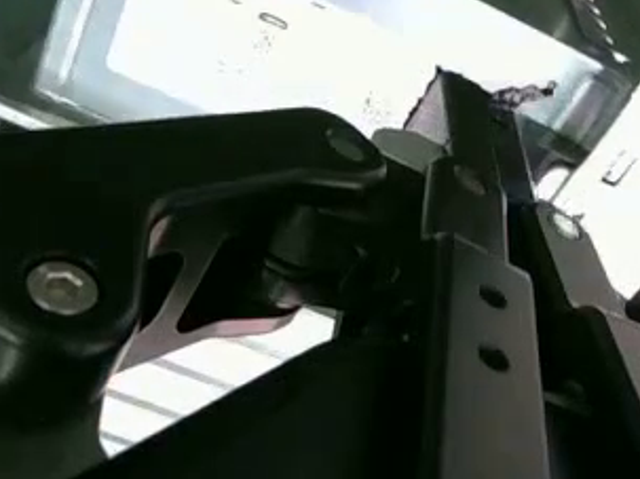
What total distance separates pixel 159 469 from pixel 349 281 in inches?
1.90

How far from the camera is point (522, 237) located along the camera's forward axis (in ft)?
0.397

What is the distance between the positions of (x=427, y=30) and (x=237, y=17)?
0.048m

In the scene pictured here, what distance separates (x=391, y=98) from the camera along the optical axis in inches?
8.64

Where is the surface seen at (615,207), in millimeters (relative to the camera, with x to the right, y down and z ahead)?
(78, -8, 215)

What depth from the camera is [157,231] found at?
91 millimetres

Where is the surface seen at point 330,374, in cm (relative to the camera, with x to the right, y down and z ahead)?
(0.1, 1.3, 8.4)

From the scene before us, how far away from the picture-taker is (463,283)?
92 mm

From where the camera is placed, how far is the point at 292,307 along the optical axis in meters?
0.112

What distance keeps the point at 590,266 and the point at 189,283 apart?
0.055 metres

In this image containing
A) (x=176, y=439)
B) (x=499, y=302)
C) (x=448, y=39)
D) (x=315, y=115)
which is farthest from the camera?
(x=448, y=39)

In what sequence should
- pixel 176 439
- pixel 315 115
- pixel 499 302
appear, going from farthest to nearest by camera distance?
pixel 315 115 → pixel 499 302 → pixel 176 439

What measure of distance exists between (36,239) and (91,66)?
0.511 feet

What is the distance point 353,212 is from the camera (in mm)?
111

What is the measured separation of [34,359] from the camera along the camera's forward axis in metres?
0.072

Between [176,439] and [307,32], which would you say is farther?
[307,32]

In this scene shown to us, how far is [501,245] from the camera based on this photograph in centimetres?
10.7

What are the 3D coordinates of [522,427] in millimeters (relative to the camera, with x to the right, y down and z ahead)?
(18, 17, 75)

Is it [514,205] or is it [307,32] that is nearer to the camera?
[514,205]

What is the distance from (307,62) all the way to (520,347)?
5.70 inches

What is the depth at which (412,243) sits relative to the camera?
10.7 centimetres

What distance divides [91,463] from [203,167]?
0.118ft

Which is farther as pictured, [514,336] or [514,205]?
[514,205]
